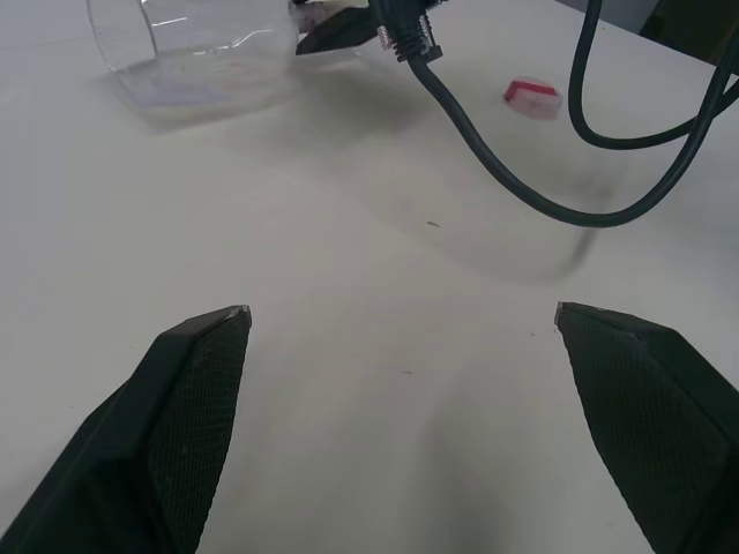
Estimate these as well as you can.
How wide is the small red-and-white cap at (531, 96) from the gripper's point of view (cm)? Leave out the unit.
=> 3.9
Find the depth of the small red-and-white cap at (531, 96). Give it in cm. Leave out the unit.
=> 30.2
